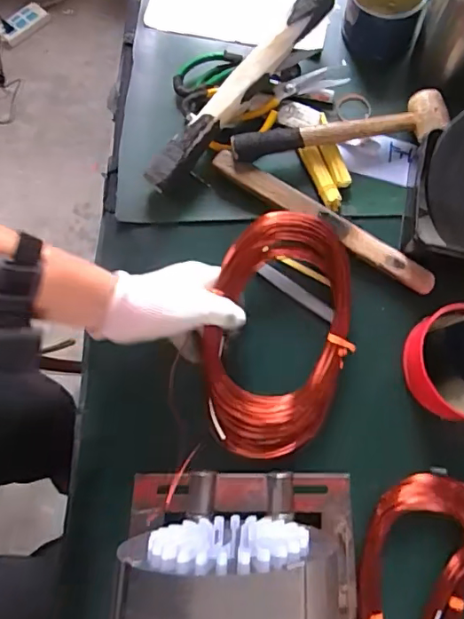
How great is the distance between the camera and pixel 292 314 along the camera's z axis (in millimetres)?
568

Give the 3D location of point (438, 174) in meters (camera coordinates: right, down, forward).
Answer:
(0.231, -0.150, 0.518)

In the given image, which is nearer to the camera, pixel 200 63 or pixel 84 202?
pixel 200 63

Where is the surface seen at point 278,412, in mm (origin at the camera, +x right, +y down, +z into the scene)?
(47, 93, 509)

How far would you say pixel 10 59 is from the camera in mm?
1645

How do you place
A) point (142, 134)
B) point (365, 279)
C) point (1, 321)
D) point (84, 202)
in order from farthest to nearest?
1. point (84, 202)
2. point (142, 134)
3. point (365, 279)
4. point (1, 321)

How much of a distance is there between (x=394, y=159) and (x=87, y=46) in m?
1.435

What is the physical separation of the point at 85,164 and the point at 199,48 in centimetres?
99.8

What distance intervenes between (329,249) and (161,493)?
278mm

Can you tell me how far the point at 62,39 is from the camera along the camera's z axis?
1.630 metres

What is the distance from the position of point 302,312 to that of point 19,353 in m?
0.280

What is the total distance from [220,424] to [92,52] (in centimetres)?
154.2

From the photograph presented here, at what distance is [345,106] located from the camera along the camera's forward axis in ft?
1.991

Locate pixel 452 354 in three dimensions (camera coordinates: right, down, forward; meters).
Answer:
(0.219, 0.043, 0.492)

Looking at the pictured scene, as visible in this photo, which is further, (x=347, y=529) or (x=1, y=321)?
(x=347, y=529)

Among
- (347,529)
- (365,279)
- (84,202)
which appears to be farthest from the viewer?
(84,202)

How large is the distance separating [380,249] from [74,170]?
4.063 feet

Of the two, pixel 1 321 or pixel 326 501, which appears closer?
pixel 1 321

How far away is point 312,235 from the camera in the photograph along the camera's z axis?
0.521 meters

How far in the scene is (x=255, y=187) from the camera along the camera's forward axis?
0.570 m

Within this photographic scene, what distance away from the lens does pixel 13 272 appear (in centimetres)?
41.2

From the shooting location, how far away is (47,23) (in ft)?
5.429

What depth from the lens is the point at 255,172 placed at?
0.571 metres
